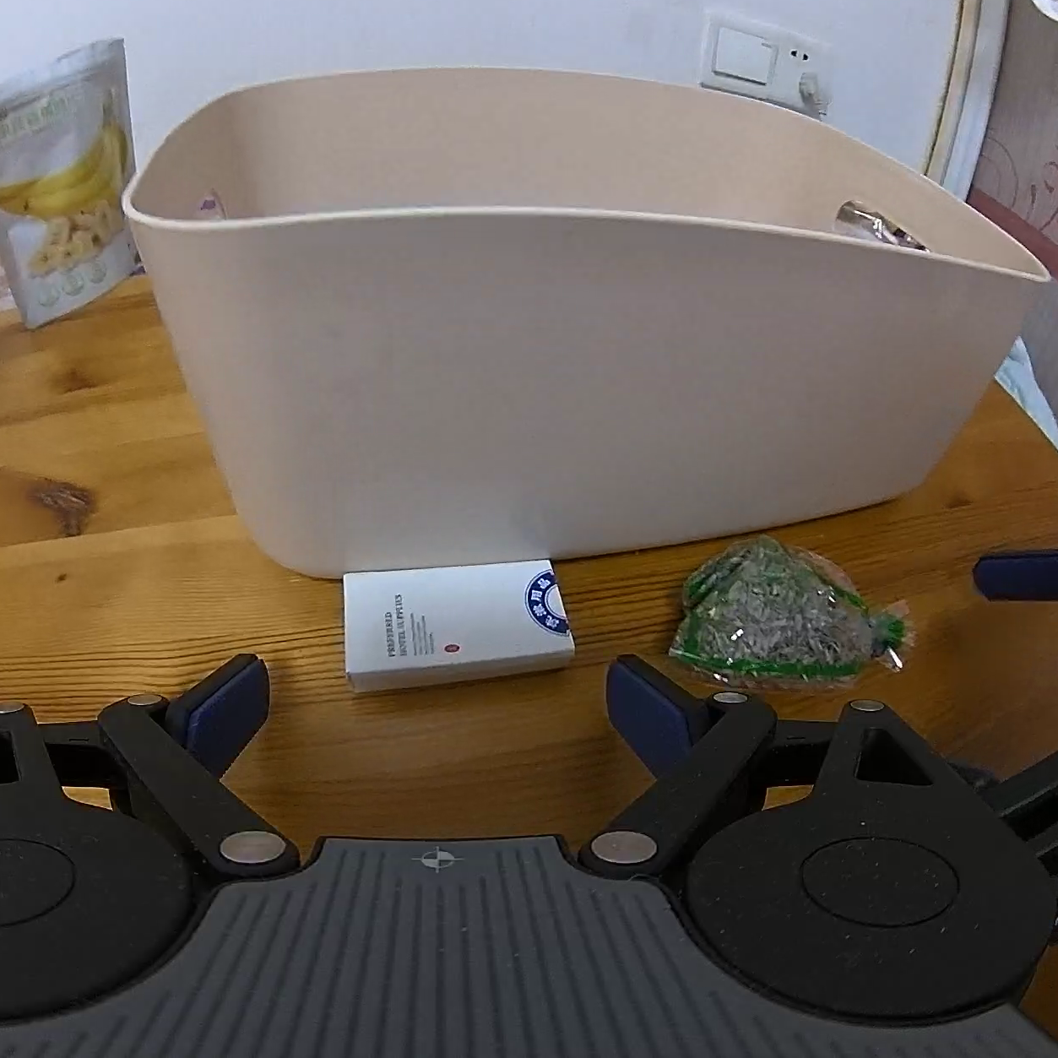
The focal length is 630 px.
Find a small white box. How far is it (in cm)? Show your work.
Location: (454, 626)
Opposite edges: (345, 633), (566, 617)
Size in the image = √((566 − 345)² + (633 − 617)²) = 222 px
True size ≈ 6.0 cm
Depth = focal length × true size ÷ size in the image = 630 × 6.0 ÷ 222 = 17.0 cm
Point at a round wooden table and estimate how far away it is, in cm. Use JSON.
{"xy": [19, 603], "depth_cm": 18.5}
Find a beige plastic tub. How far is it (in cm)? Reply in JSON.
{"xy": [568, 366], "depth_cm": 12.3}
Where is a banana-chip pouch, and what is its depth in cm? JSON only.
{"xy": [57, 181], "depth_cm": 27.2}
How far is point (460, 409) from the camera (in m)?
0.129
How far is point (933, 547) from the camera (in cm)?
20.1
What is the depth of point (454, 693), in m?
0.168
